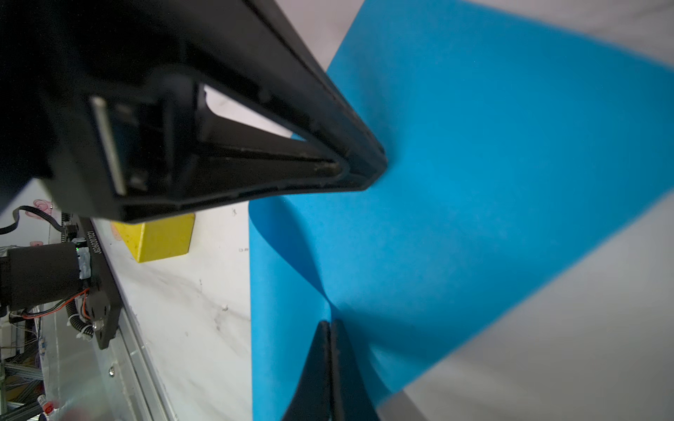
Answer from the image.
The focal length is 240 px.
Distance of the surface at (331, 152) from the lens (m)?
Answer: 0.067 m
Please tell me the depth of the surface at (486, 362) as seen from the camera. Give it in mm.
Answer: 69 mm
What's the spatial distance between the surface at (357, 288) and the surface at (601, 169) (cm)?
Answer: 7.5 cm
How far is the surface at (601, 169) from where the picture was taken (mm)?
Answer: 54 mm
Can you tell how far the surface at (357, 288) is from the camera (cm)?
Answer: 9.3 cm
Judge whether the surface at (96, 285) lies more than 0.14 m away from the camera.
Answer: yep
